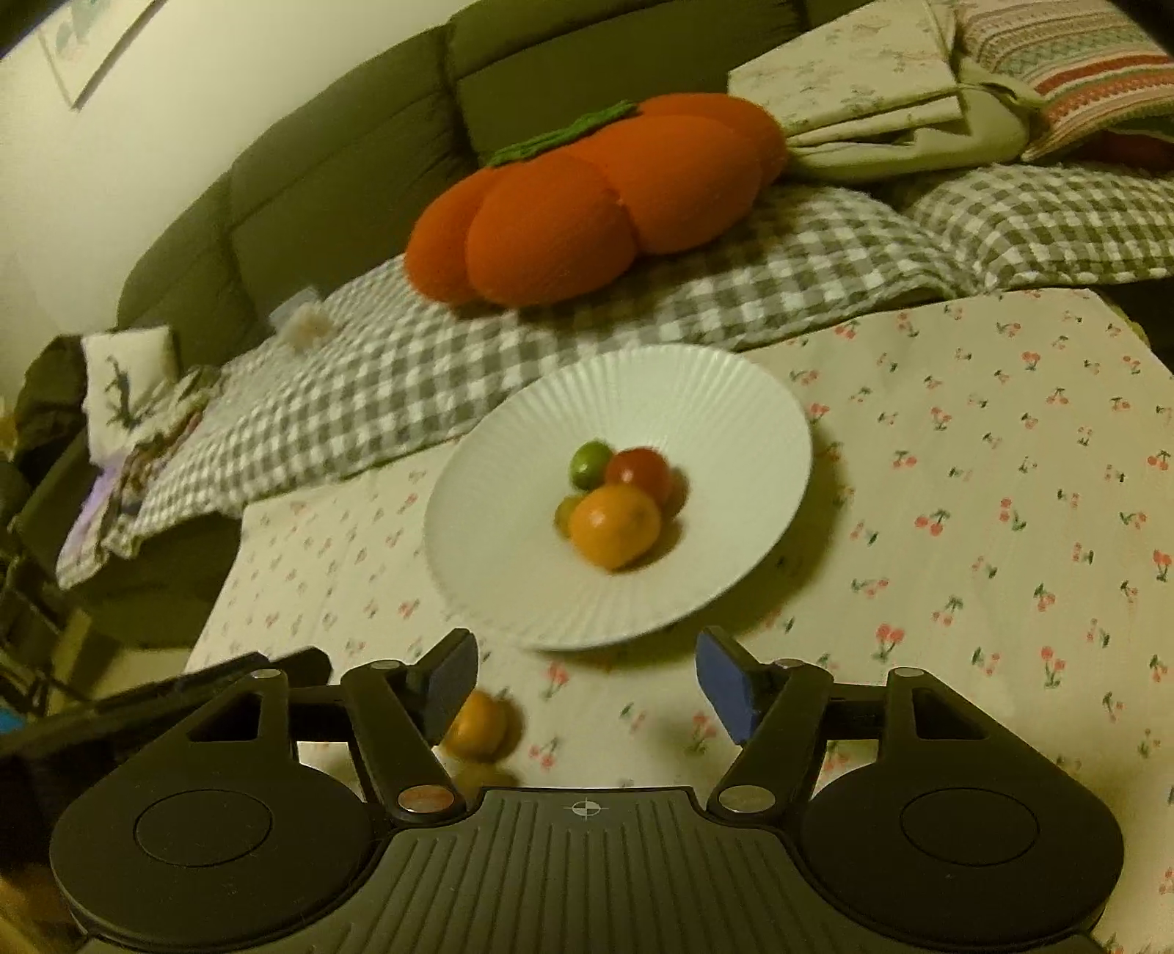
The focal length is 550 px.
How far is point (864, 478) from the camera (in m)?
0.26
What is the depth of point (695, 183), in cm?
32.9
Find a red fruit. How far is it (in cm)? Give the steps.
Position in the image: (640, 473)
Endpoints: (611, 459), (675, 485)
Size in pixels = sqrt((675 - 611)^2 + (485 - 459)^2) = 69 px
Real size: about 3.7 cm
Depth = focal length * real size / size in pixels = 550 * 3.7 / 69 = 29.5 cm
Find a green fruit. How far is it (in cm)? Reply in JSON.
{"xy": [591, 461], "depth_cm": 30.8}
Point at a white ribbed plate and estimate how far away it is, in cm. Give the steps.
Position in the image: (513, 587)
Endpoints: (436, 586), (800, 404)
Size in pixels = sqrt((800 - 436)^2 + (586 - 404)^2) = 407 px
Real size: about 20.7 cm
Depth = focal length * real size / size in pixels = 550 * 20.7 / 407 = 28.0 cm
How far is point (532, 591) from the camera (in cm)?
26.6
